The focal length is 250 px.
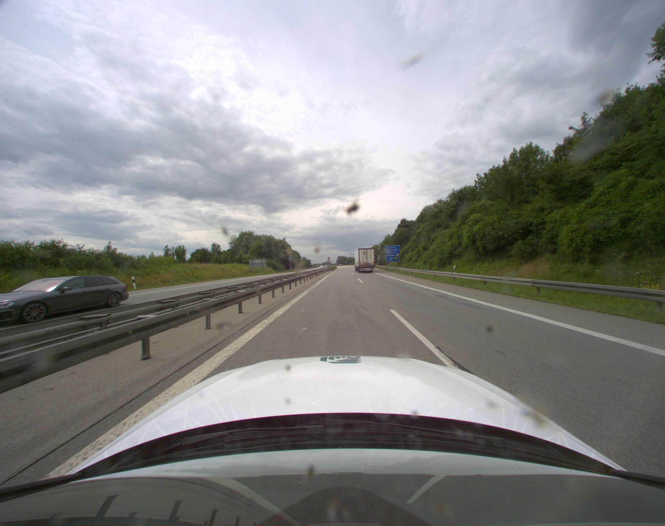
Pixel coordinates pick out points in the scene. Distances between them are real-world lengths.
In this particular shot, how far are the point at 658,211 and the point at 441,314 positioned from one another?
1137 centimetres

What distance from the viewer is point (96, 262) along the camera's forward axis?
22.7 metres

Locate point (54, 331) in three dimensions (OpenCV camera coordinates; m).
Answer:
(-4.42, 1.08, 3.90)

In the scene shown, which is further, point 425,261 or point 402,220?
point 402,220

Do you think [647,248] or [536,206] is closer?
[647,248]

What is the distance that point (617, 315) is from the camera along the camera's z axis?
6.91 metres

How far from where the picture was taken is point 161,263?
32474mm

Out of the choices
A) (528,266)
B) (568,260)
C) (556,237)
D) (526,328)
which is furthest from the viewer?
(528,266)

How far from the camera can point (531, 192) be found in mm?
21381

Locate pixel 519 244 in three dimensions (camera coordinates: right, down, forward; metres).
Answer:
(13.51, -1.25, 18.43)

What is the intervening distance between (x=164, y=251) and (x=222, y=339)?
41.1 meters

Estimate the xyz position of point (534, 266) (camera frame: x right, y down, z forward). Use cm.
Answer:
(1354, 36, 1711)

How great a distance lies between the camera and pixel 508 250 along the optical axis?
70.9ft

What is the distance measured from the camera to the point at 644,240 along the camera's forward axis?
1115 centimetres

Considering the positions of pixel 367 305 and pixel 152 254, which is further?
pixel 152 254

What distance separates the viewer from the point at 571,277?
12.7 meters

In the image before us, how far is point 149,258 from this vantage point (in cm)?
3329

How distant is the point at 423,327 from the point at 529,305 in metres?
5.34

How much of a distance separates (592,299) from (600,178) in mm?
9140

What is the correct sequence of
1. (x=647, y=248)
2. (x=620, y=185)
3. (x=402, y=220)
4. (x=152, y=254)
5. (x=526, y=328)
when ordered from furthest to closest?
1. (x=402, y=220)
2. (x=152, y=254)
3. (x=620, y=185)
4. (x=647, y=248)
5. (x=526, y=328)

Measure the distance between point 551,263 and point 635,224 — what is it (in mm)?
4813

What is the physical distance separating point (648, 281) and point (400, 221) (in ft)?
187

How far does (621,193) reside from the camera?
39.7 feet
